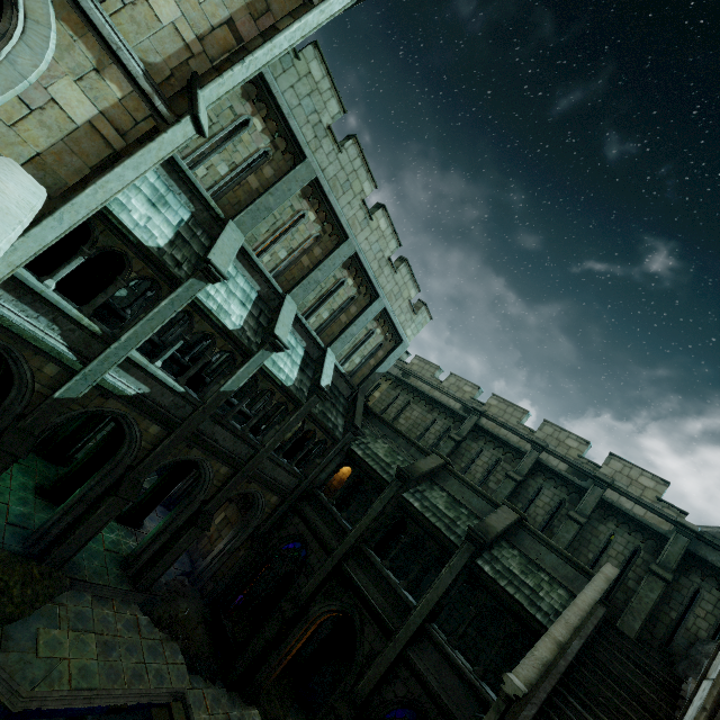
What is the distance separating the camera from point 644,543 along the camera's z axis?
45.4 ft

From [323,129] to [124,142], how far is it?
6.84 metres

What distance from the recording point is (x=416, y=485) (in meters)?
14.9

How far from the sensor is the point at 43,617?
9.40 meters

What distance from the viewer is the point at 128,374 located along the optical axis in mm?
10133

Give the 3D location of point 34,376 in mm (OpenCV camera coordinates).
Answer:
(-8043, 403, 8891)

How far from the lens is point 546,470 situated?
55.1 feet

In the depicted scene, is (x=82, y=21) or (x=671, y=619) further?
(x=671, y=619)

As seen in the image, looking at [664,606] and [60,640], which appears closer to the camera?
[60,640]

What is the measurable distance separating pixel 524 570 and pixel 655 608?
5.38 m

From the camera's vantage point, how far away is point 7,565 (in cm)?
931

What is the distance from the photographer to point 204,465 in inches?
507

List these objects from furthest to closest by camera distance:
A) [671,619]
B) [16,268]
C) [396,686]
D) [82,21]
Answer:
[671,619] > [396,686] > [16,268] > [82,21]

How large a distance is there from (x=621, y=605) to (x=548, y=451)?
6094 mm

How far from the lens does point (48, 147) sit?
6.61 m

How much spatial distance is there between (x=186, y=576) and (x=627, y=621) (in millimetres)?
16715

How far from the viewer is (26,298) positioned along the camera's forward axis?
27.0 ft

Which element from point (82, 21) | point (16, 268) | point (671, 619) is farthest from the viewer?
point (671, 619)

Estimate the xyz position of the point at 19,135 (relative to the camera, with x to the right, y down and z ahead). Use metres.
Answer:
(-6.00, -3.95, 6.34)

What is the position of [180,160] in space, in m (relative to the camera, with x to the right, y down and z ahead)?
(-4.98, -5.54, 9.98)

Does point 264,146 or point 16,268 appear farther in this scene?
point 264,146

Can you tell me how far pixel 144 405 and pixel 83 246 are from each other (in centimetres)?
447

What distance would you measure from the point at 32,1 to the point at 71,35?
545 millimetres
